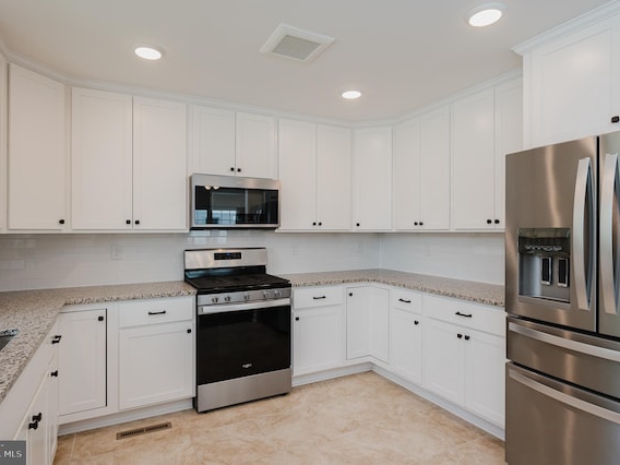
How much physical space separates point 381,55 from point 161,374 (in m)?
2.70

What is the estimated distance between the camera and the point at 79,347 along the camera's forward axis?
243cm

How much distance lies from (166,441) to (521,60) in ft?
11.2

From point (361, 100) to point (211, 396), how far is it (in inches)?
106

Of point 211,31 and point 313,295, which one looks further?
point 313,295

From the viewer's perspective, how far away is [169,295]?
2703 mm

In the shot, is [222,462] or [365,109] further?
[365,109]

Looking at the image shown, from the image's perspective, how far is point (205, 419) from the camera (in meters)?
2.70

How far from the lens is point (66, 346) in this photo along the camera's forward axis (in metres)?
2.38

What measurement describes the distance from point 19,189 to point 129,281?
3.53ft

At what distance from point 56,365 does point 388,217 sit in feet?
9.67

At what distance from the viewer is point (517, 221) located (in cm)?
205

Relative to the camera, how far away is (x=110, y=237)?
303 cm

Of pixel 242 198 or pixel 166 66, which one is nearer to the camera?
pixel 166 66

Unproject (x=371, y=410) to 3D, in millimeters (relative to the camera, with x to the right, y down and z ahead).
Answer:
(473, 1375, 2864)

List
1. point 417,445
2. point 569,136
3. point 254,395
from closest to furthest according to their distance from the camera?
point 569,136, point 417,445, point 254,395

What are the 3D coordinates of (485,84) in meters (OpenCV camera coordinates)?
(1.31, -1.11, 2.81)

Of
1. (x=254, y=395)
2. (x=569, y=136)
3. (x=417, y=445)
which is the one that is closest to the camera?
(x=569, y=136)

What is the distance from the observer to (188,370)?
2.78m

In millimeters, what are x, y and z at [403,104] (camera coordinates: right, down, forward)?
(826, -1140, 3311)

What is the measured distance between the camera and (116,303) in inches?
100

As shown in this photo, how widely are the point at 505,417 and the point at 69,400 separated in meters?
2.72

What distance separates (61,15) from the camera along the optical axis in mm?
1907
